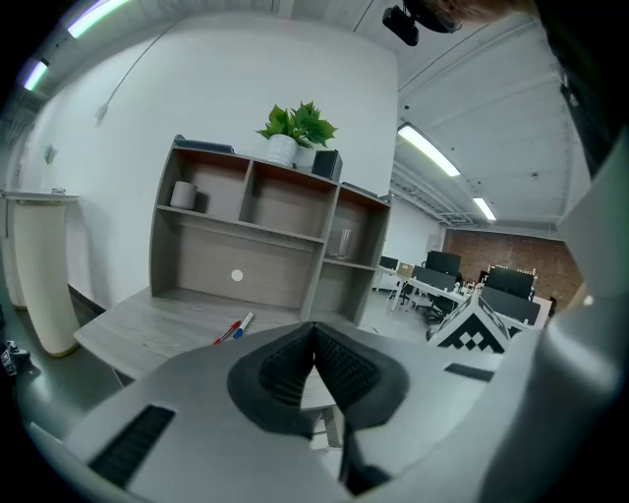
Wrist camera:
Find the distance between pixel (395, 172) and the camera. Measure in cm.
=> 261.2
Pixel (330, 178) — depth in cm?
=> 49.0
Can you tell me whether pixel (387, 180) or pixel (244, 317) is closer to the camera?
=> pixel (244, 317)
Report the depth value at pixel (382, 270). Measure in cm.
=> 310.7
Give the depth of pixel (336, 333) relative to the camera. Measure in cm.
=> 8.9
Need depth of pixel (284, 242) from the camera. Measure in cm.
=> 60.8
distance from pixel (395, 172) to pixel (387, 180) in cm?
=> 262.5
